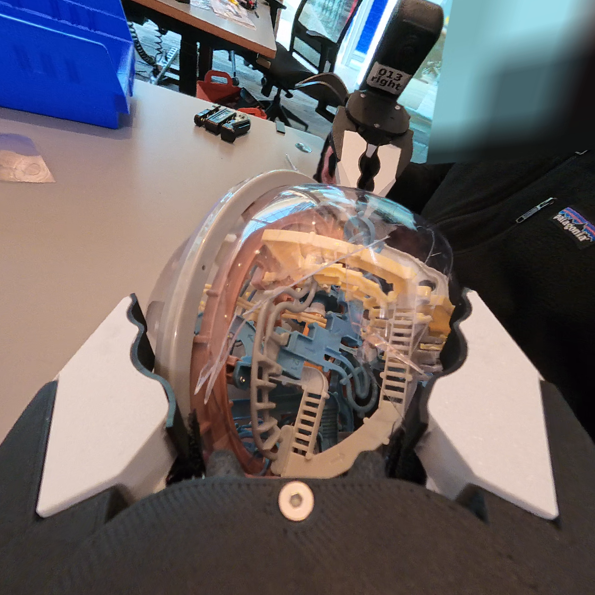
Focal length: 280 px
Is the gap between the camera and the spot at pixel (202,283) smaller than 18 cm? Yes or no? yes
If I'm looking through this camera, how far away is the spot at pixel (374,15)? ~398.6 cm
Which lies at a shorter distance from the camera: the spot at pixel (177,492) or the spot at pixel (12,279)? the spot at pixel (177,492)
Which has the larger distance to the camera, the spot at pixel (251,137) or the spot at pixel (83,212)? the spot at pixel (251,137)
